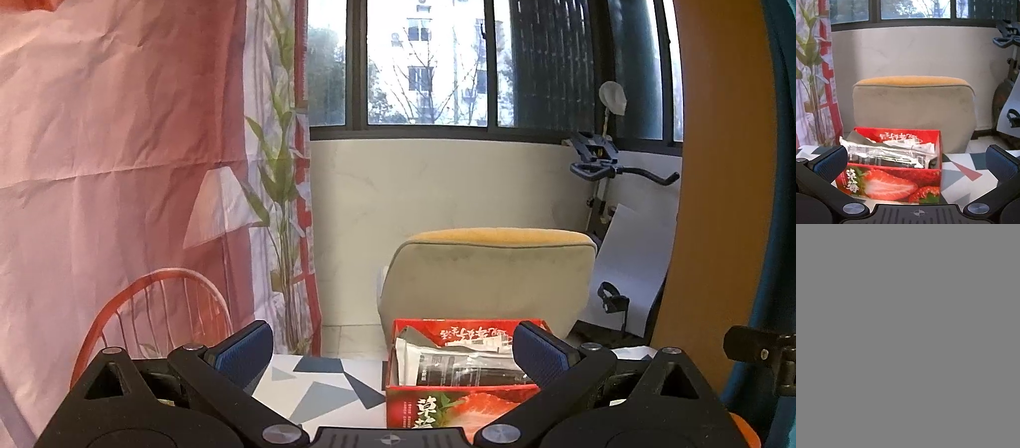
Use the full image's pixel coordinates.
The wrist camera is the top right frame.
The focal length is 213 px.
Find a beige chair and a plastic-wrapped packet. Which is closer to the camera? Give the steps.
Beige chair: pixel (914, 108), depth ≈ 69.3 cm
Plastic-wrapped packet: pixel (890, 154), depth ≈ 56.7 cm
Comparison: 56.7 < 69.3
Closer to the camera: plastic-wrapped packet
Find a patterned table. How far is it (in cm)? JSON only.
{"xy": [964, 179], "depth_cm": 65.0}
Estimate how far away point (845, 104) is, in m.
1.991
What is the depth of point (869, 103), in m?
0.708
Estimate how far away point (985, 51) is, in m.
1.877
